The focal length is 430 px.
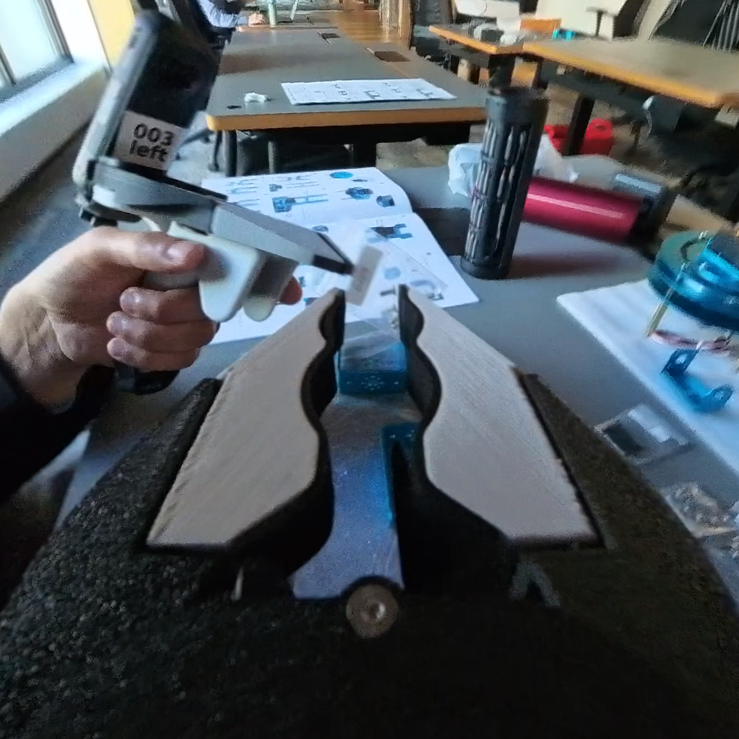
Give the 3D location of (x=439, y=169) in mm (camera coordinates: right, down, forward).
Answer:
(122, -348, 710)

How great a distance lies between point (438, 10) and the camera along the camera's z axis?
331.0 cm

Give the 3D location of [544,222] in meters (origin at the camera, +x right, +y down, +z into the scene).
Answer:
(0.234, -0.199, 0.554)

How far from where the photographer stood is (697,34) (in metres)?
2.695

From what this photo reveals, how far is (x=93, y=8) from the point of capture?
136.39 inches

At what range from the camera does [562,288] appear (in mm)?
460

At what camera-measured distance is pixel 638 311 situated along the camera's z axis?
16.77 inches

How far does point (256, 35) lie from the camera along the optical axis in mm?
2327

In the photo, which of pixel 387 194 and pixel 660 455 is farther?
pixel 387 194

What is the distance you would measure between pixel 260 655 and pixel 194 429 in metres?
0.044

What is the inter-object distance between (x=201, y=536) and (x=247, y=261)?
0.164 meters

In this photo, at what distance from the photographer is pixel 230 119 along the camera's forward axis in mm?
944

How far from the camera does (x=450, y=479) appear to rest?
7.4cm

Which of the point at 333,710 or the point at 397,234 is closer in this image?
the point at 333,710

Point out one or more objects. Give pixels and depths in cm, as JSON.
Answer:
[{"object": "open instruction booklet", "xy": [336, 209], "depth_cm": 57.0}]

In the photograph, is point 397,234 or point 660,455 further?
point 397,234

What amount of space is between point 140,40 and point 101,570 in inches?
10.47

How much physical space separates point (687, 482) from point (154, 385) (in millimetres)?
358
